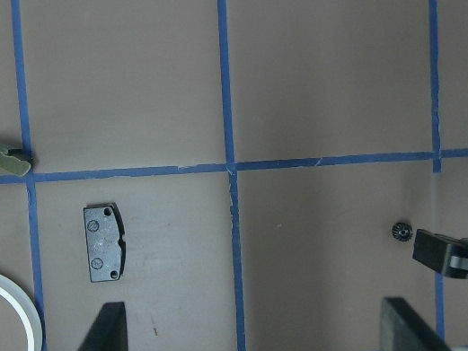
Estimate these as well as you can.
Measured sideways from the fingers, the position of the small black toothed bearing gear @ (401, 230) is 20.2 cm right.
Only counting the approach direction, the small black toothed bearing gear @ (401, 230) is forward of the fingertip plane by 32.9 cm.
